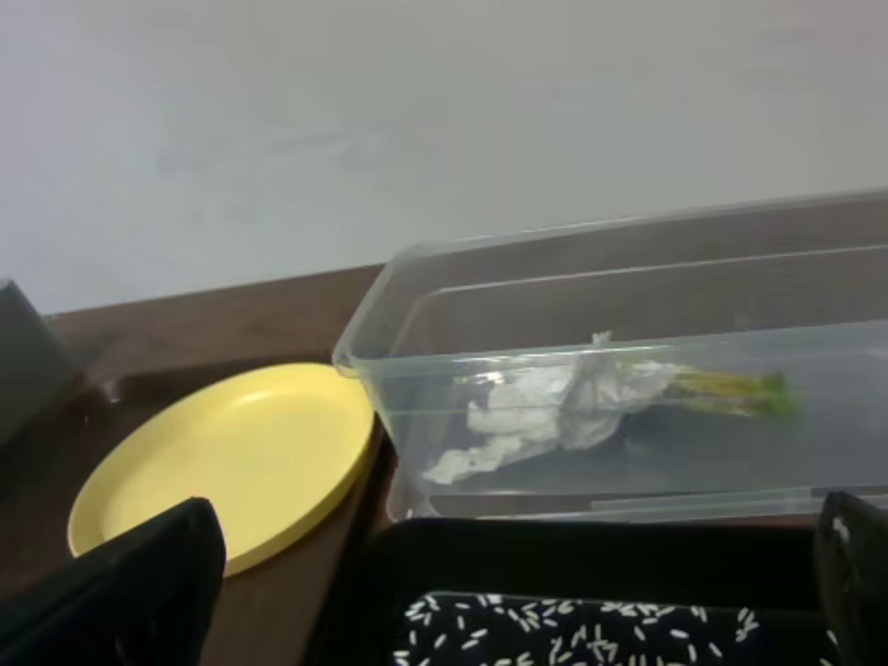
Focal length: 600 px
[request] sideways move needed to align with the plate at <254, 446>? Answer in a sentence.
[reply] The left/right displacement of the plate at <254, 446> relative to the tool tip is 6.7 in to the left.
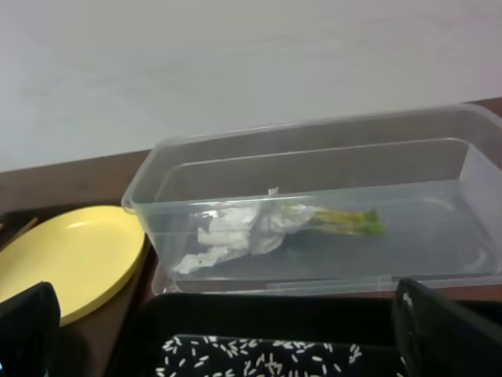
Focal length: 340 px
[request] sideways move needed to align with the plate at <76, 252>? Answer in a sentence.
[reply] The left/right displacement of the plate at <76, 252> relative to the tool tip is 6.7 in to the left.
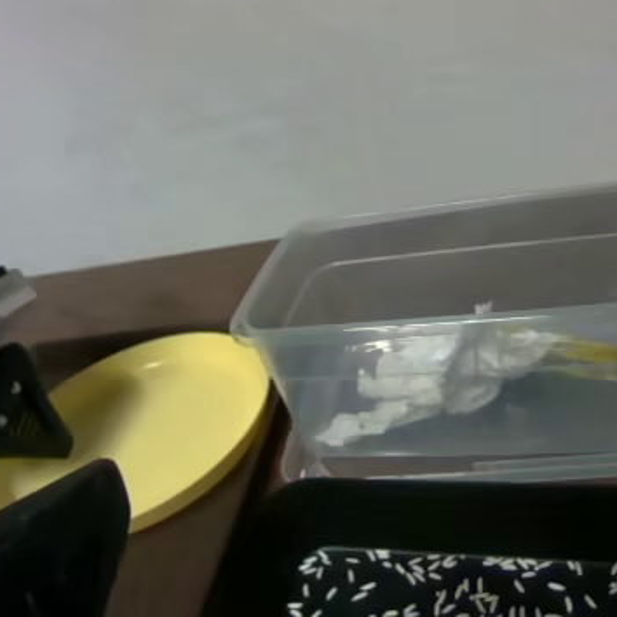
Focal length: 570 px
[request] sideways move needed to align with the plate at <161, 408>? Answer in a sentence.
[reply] The left/right displacement of the plate at <161, 408> relative to the tool tip is 6.6 in to the left.
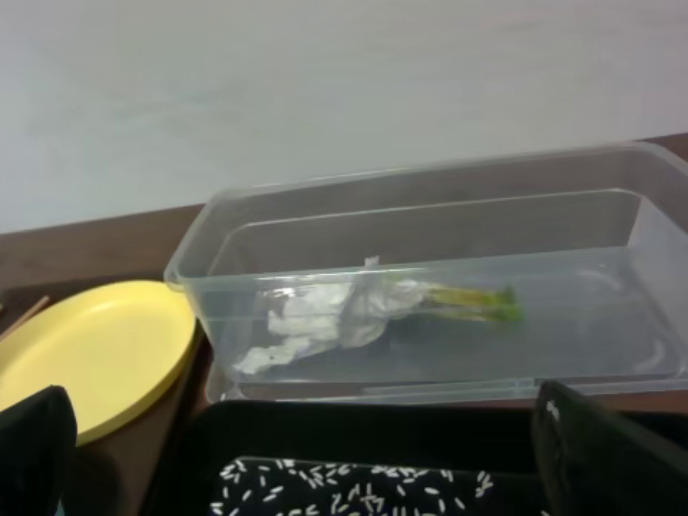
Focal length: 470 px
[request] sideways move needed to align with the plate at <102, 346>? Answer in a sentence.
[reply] The left/right displacement of the plate at <102, 346> relative to the tool tip is 6.6 in to the left.
